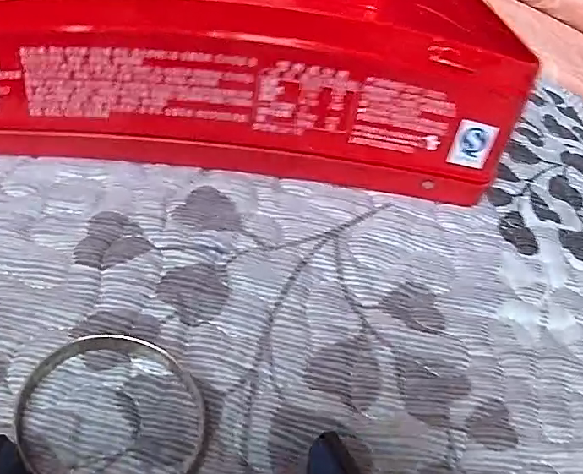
Prompt: Which one is closer to the lens, point (x=140, y=418) or point (x=78, y=187), in this image?
Options: point (x=78, y=187) | point (x=140, y=418)
Response: point (x=140, y=418)

Prompt: Give me the depth of point (x=116, y=349).
Options: 14 inches | 8 inches | 5 inches
Response: 5 inches

Prompt: Tell me the distance from the camera to point (x=393, y=445).
Options: 5 inches | 11 inches | 3 inches | 8 inches
Response: 5 inches

Prompt: From where this photo was taken, how far away is point (x=461, y=305)?
Options: 7 inches | 13 inches | 19 inches | 9 inches
Response: 7 inches

Prompt: Could you estimate how far point (x=163, y=296) is from the camera?
Options: 9 inches | 15 inches | 6 inches | 4 inches
Response: 6 inches

Prompt: Estimate the distance between the camera and point (x=251, y=226).
Options: 7 inches | 14 inches
Response: 7 inches

